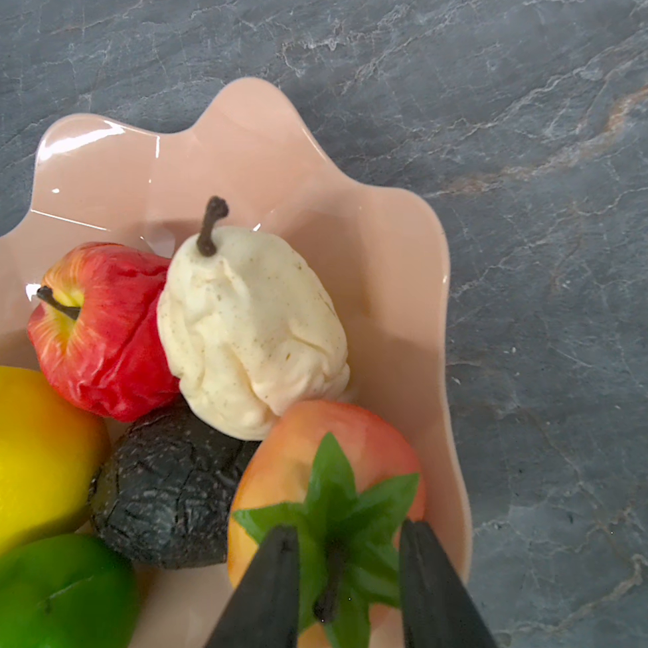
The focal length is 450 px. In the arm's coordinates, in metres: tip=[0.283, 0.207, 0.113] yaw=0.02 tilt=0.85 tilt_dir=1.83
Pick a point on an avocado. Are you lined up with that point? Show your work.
Avocado: at (172, 487)
Going straight down, the gripper lands at: (350, 538)
Gap right in the picture ≈ -0.070 m
Gap up in the picture ≈ 0.008 m
Picture right, in the arm's axes = (cos(yaw), sin(yaw)) = (cos(0.02), sin(0.02)) = (1.000, 0.020)
Picture up, in the arm's axes = (-sin(yaw), cos(yaw)) = (-0.020, 1.000)
Move = gap right × picture right + gap up × picture up = -0.070 × (1.000, 0.020) + 0.008 × (-0.020, 1.000) = (-0.070, 0.007) m
Goal = tip + move = (0.283, 0.207) + (-0.070, 0.007) = (0.213, 0.214) m
Length of the move = √((-0.070)² + 0.007²) = 0.070 m
Lined up (within 0.02 m)? 0.070 ≥ 0.02, so no
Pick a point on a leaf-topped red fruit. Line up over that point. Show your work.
Leaf-topped red fruit: at (317, 453)
Going straight down, the gripper lands at: (350, 538)
Gap right in the picture ≈ -0.008 m
Gap up in the picture ≈ 0.017 m
Picture right, in the arm's axes = (cos(yaw), sin(yaw)) = (cos(0.02), sin(0.02)) = (1.000, 0.020)
Picture up, in the arm's axes = (-sin(yaw), cos(yaw)) = (-0.020, 1.000)
Move = gap right × picture right + gap up × picture up = -0.008 × (1.000, 0.020) + 0.017 × (-0.020, 1.000) = (-0.008, 0.017) m
Goal = tip + move = (0.283, 0.207) + (-0.008, 0.017) = (0.275, 0.224) m
Length of the move = √((-0.008)² + 0.017²) = 0.019 m
Lined up to begin with (within 0.02 m)? 0.019 < 0.02, so yes
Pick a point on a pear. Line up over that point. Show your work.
Pear: at (255, 336)
Going straight down, the gripper lands at: (350, 538)
Gap right in the picture ≈ -0.027 m
Gap up in the picture ≈ 0.047 m
Picture right, in the arm's axes = (cos(yaw), sin(yaw)) = (cos(0.02), sin(0.02)) = (1.000, 0.020)
Picture up, in the arm's axes = (-sin(yaw), cos(yaw)) = (-0.020, 1.000)
Move = gap right × picture right + gap up × picture up = -0.027 × (1.000, 0.020) + 0.047 × (-0.020, 1.000) = (-0.028, 0.046) m
Goal = tip + move = (0.283, 0.207) + (-0.028, 0.046) = (0.255, 0.253) m
Length of the move = √((-0.028)² + 0.046²) = 0.054 m
Lined up to begin with (within 0.02 m)? 0.054 ≥ 0.02, so no
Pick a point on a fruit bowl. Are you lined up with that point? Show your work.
Fruit bowl: at (109, 170)
Going straight down, the gripper lands at: (350, 538)
Gap right in the picture ≈ -0.126 m
Gap up in the picture ≈ 0.140 m
Picture right, in the arm's axes = (cos(yaw), sin(yaw)) = (cos(0.02), sin(0.02)) = (1.000, 0.020)
Picture up, in the arm's axes = (-sin(yaw), cos(yaw)) = (-0.020, 1.000)
Move = gap right × picture right + gap up × picture up = -0.126 × (1.000, 0.020) + 0.140 × (-0.020, 1.000) = (-0.129, 0.137) m
Goal = tip + move = (0.283, 0.207) + (-0.129, 0.137) = (0.154, 0.344) m
Length of the move = √((-0.129)² + 0.137²) = 0.188 m
Lined up (within 0.02 m)? 0.188 ≥ 0.02, so no
